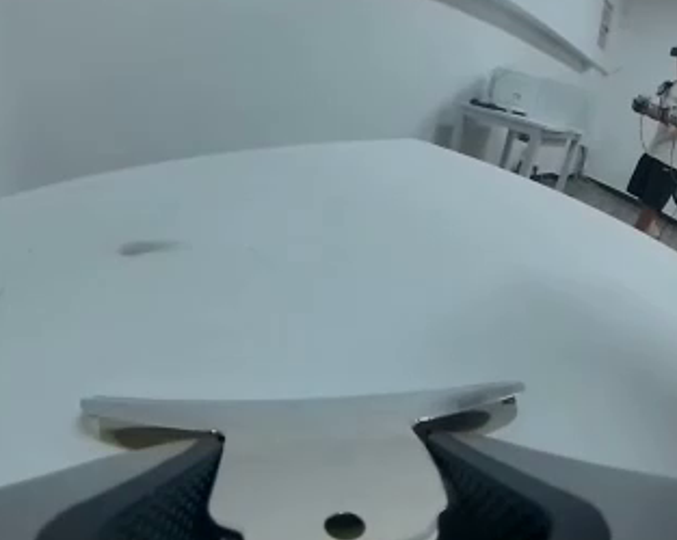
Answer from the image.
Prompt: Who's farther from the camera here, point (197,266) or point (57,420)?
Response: Point (197,266) sits farther back.

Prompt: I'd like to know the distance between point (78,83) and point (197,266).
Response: Approximately 1.213 metres.

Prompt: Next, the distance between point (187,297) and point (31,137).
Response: Close to 1.269 metres.

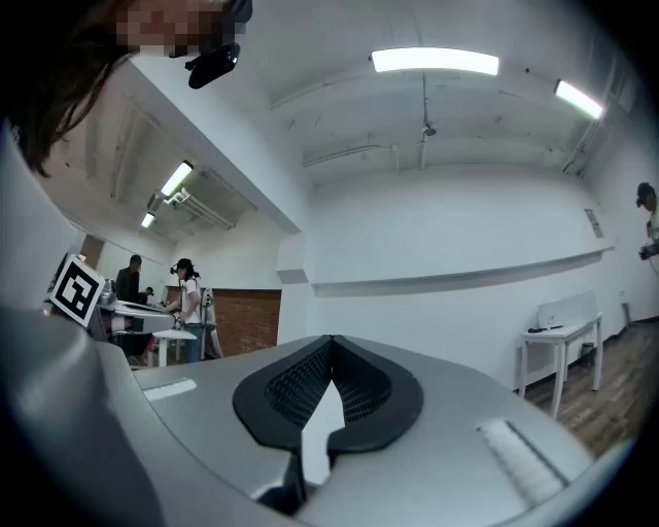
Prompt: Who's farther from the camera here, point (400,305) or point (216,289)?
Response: Point (216,289) sits farther back.

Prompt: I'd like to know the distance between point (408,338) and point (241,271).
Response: Approximately 2.598 metres.

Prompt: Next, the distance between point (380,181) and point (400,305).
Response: Close to 1.653 metres.

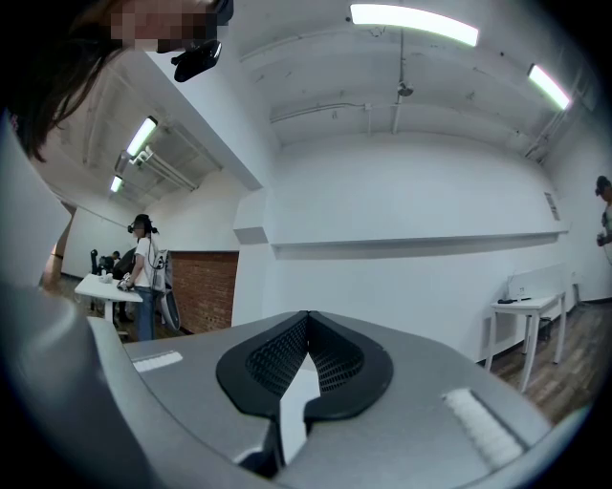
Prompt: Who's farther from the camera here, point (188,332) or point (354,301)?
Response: Point (188,332) sits farther back.

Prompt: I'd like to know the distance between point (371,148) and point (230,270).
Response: Approximately 2.403 metres.

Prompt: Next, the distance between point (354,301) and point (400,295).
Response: Close to 0.441 metres.

